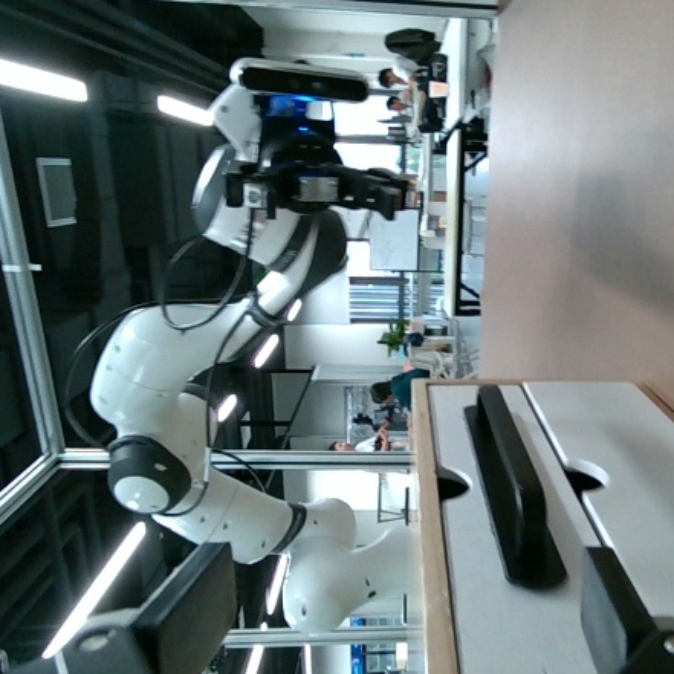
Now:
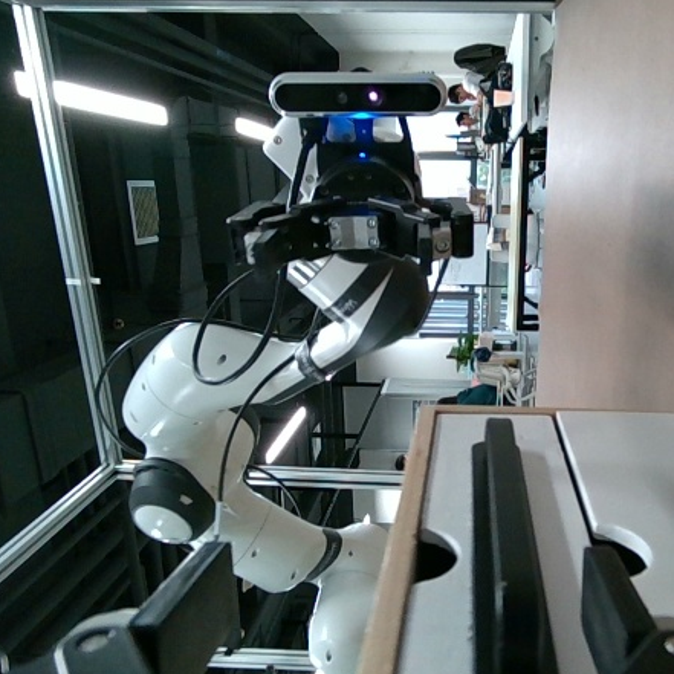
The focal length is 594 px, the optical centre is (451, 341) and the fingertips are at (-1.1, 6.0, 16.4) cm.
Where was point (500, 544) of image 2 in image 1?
[512, 465]
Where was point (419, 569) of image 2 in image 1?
[443, 493]
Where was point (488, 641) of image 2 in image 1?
[508, 528]
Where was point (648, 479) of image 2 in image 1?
[601, 429]
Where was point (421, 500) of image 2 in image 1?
[433, 448]
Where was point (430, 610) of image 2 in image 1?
[459, 517]
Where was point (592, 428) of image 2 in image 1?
[552, 394]
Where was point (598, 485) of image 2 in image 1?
[564, 433]
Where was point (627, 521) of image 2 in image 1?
[589, 457]
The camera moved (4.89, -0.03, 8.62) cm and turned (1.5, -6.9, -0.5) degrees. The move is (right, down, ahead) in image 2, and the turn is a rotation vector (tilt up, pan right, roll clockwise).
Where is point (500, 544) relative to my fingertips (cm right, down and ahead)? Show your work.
In image 1: (512, 465)
Lens distortion: small
Without the rotation = (512, 465) rotated by (-1.5, 6.9, 0.5) degrees = (585, 485)
Disparity in x = 585 - 500 = 85 px
Pixels from centre = 585 - 451 = 134 px
Depth = (focal length * move right - pixels from centre * move ahead) / disparity = (594 * 4.89 - 134 * 8.62) / 85 = (2904.66 - 1155.08) / 85 = 1749.58 / 85 = 20.6 cm
Right of the camera = (x - centre x) * depth / focal length = (500 - 451) * 20.6 / 594 = 1.7 cm
Down from the camera = (y - centre y) * depth / focal length = (544 - 341) * 20.6 / 594 = 7.0 cm
Offset = (right, down, depth) - fingertips = (1.7, 7.0, 20.6) - (-1.1, 6.0, 16.4) = (2.8, 1.0, 4.2) cm
Would the fingertips close on that exact spot? no
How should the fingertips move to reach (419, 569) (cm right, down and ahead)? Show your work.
In image 1: (443, 493)
Lens distortion: small
Without the rotation = (443, 493) rotated by (-1.5, 6.9, 0.5) degrees = (514, 511)
Disparity in x = 514 - 419 = 95 px
Pixels from centre = 514 - 451 = 63 px
Depth = (focal length * move right - pixels from centre * move ahead) / disparity = (594 * 4.89 - 63 * 8.62) / 95 = (2904.66 - 543.06) / 95 = 2361.6 / 95 = 24.9 cm
Right of the camera = (x - centre x) * depth / focal length = (419 - 451) * 24.9 / 594 = -1.3 cm
Down from the camera = (y - centre y) * depth / focal length = (569 - 341) * 24.9 / 594 = 9.6 cm
Offset = (right, down, depth) - fingertips = (-1.3, 9.6, 24.9) - (-1.1, 6.0, 16.4) = (-0.2, 3.6, 8.5) cm
Would the fingertips close on that exact spot? no
